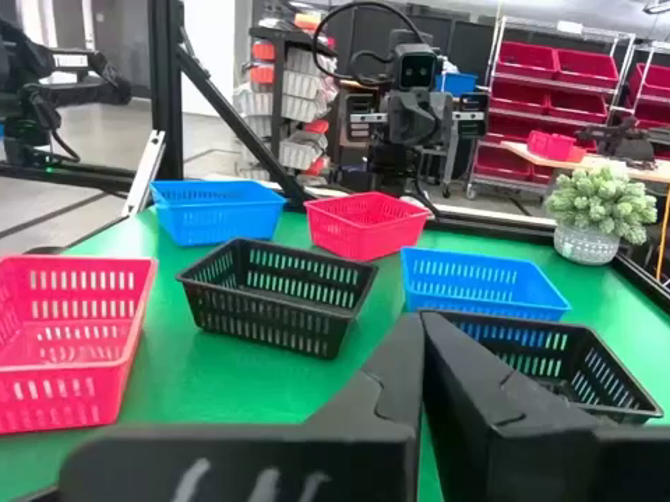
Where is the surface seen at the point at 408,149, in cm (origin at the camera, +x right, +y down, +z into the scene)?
(11.4, -15.5, 68.8)

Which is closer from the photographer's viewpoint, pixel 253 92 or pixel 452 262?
pixel 452 262

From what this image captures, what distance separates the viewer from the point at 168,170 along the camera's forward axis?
742 mm

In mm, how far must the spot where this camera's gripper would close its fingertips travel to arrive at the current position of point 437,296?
280

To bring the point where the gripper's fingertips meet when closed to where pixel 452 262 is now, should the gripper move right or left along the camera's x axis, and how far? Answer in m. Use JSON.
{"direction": "right", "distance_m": 0.108}

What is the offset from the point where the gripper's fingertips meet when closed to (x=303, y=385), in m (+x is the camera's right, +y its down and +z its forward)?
(-0.043, 0.082, 0.237)

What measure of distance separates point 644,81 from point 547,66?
2.872 ft

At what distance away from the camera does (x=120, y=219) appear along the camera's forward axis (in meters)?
0.641

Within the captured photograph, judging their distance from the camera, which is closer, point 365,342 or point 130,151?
point 365,342

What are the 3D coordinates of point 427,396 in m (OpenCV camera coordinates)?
(0.018, 0.029, 0.088)

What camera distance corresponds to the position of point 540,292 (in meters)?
0.433

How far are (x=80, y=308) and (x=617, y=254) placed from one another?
0.687m

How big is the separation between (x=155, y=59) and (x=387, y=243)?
43.9cm

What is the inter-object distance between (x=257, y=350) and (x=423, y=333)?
31.1 cm

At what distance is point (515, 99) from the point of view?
13.446 feet

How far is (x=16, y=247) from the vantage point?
262.5 cm

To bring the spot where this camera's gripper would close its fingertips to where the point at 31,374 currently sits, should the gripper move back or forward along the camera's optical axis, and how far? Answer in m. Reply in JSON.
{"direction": "forward", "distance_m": 0.153}

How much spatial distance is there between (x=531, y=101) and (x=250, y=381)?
4.451 meters

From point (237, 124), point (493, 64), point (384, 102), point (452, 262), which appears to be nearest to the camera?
point (452, 262)

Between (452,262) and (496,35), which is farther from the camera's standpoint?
(496,35)

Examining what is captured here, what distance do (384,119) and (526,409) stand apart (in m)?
0.524

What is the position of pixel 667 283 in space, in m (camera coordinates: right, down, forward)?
(2.028, 0.200, 2.565)

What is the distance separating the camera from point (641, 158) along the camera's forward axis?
2843mm

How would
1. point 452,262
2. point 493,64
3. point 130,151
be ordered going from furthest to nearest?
point 493,64 → point 130,151 → point 452,262

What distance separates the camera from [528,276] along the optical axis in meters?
0.466

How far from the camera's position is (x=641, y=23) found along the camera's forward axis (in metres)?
3.990

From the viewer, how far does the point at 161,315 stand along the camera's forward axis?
41.9 centimetres
